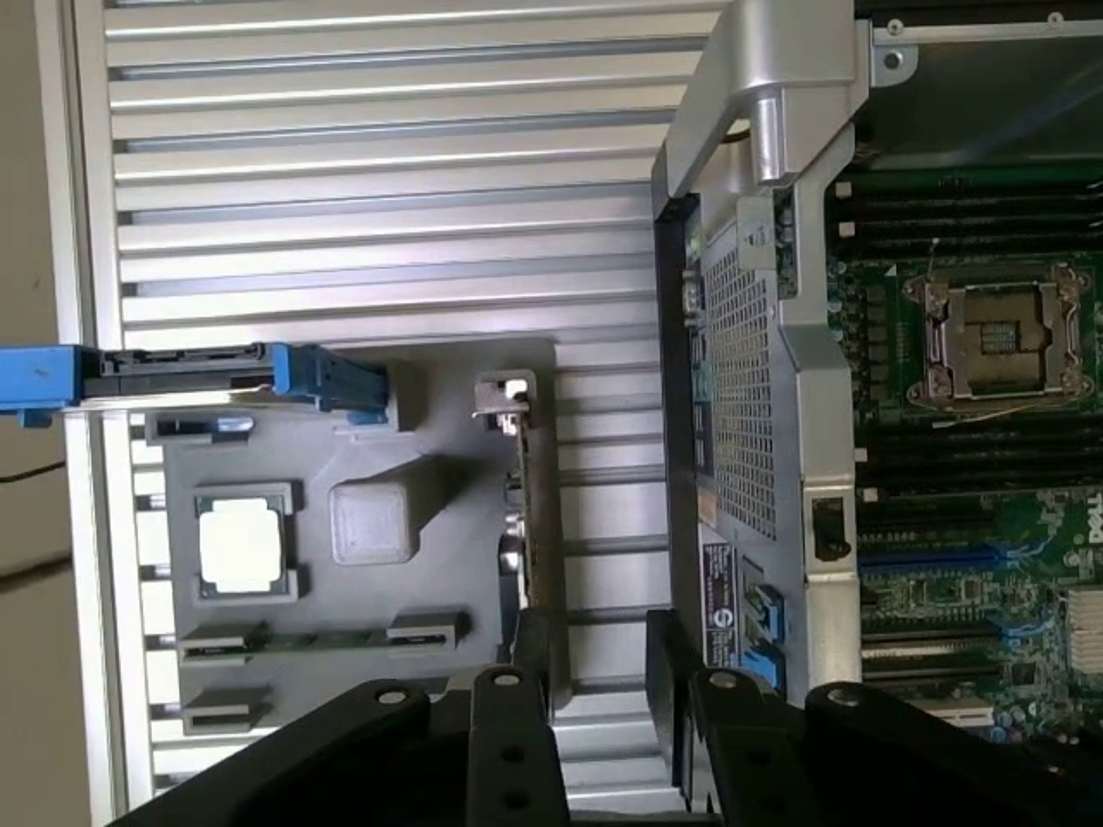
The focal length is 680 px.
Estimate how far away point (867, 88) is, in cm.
20.9
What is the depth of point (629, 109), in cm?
37.4
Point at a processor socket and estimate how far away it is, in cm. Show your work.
Pixel: (1002, 326)
Opposite edges: (996, 268), (1001, 409)
Apparent size = √((1001 − 996)² + (409 − 268)²) = 141 px
Real size ≈ 7.4 cm
Depth = focal length × real size / apparent size = 680 × 7.4 / 141 = 35.7 cm
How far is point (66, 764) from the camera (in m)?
1.184
